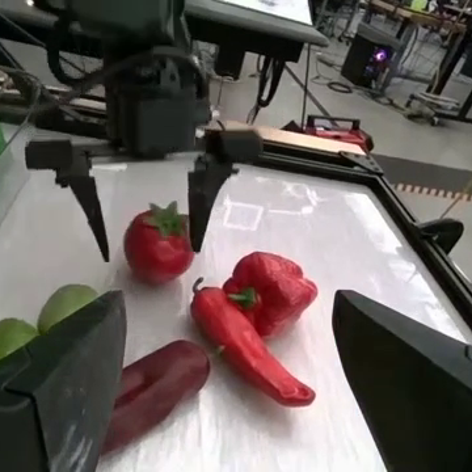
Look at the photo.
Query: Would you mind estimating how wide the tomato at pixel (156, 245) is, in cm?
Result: 5.8 centimeters
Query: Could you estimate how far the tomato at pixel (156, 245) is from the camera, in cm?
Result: 36.3 centimeters
